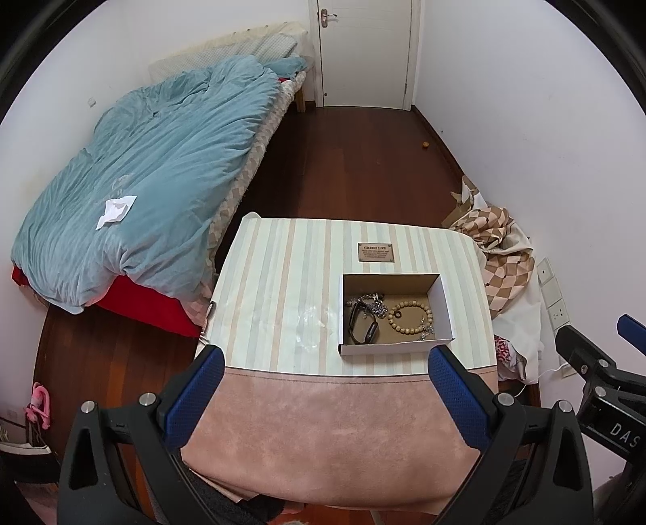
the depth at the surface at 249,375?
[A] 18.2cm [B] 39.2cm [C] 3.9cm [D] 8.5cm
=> [B]
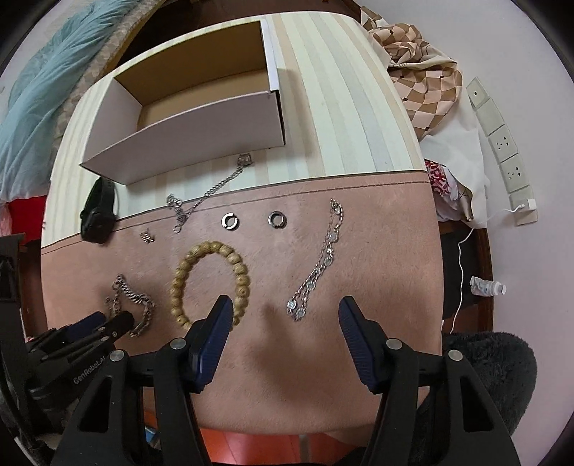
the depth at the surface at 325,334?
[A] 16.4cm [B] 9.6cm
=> [A]
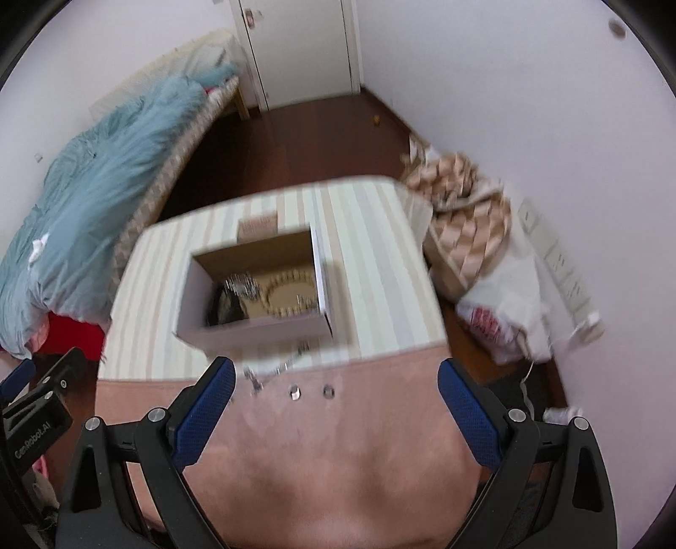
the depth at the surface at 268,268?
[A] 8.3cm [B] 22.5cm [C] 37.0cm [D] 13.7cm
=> [C]
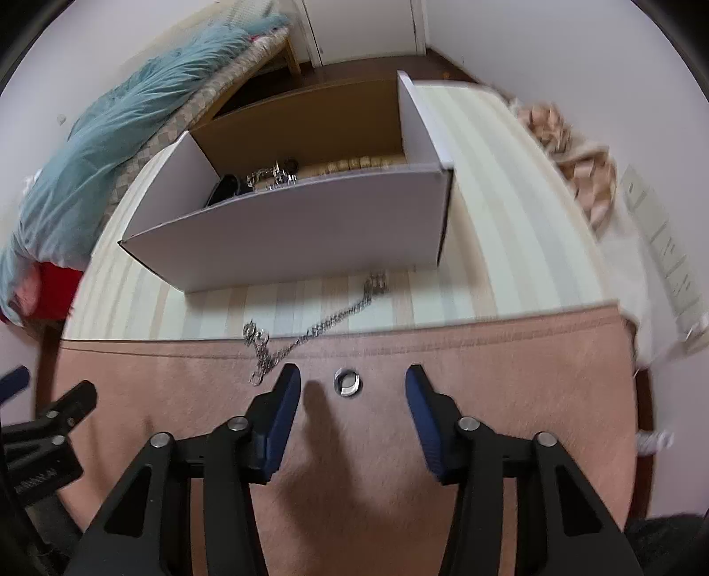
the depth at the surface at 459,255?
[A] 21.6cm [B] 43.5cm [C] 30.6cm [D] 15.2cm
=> [D]
